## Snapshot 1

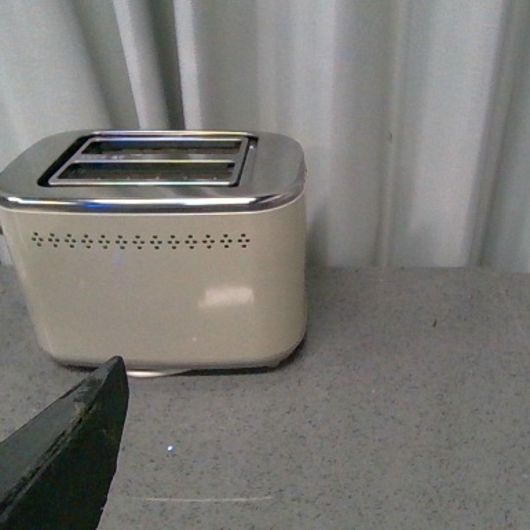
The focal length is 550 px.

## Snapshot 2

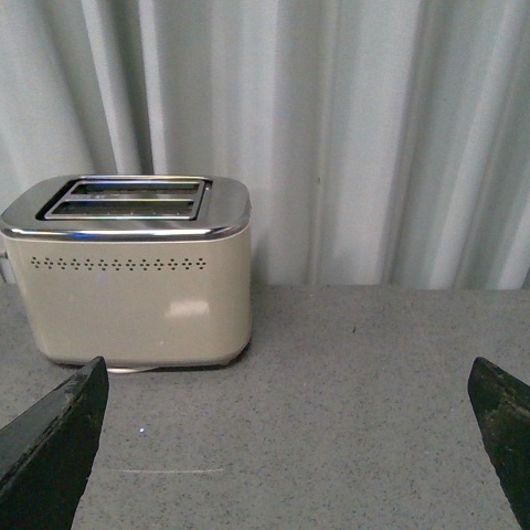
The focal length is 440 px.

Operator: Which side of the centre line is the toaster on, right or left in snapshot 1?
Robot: left
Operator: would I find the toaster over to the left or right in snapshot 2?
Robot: left
